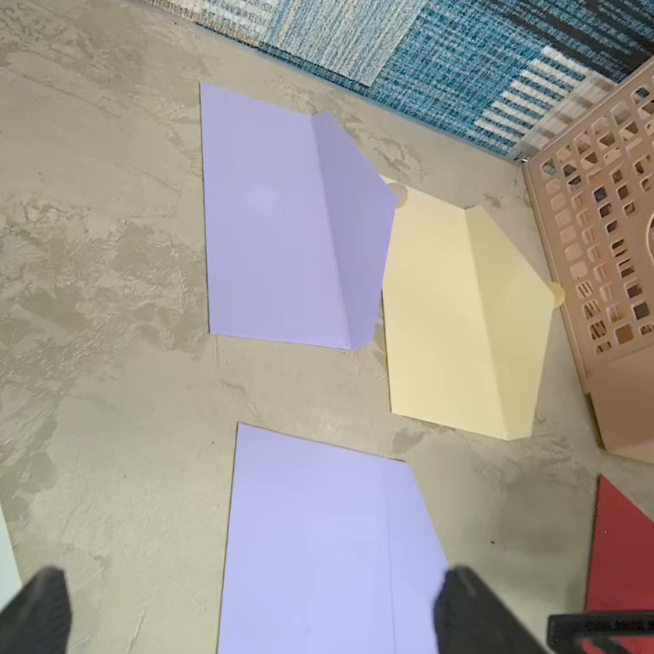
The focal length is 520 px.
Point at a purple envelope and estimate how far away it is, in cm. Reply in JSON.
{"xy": [297, 201], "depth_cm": 42.8}
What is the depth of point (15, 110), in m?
0.35
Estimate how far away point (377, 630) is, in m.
0.30
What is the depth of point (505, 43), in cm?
51.1
